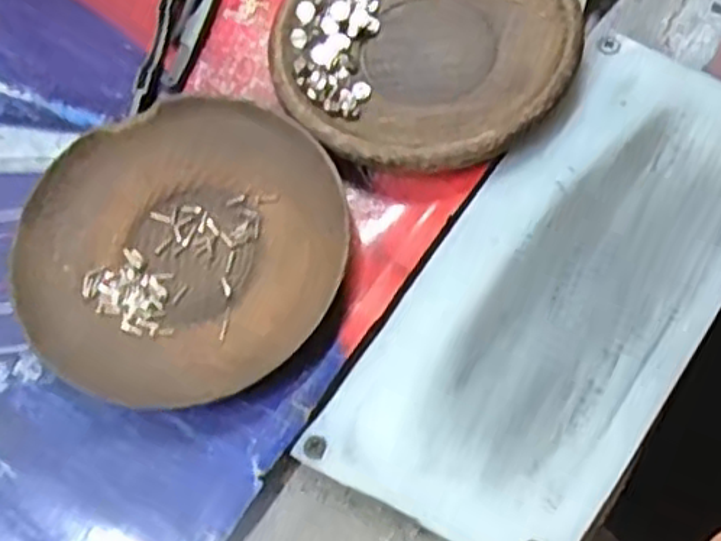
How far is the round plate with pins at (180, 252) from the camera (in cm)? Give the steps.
Endpoints: (11, 252), (351, 252)
Physical span ≈ 12.0 cm
Apparent span = 351 - 11 = 340 px
Focal length ≈ 820 px
Depth = focal length · physical span / apparent span = 820 · 12.0 / 340 = 28.9 cm
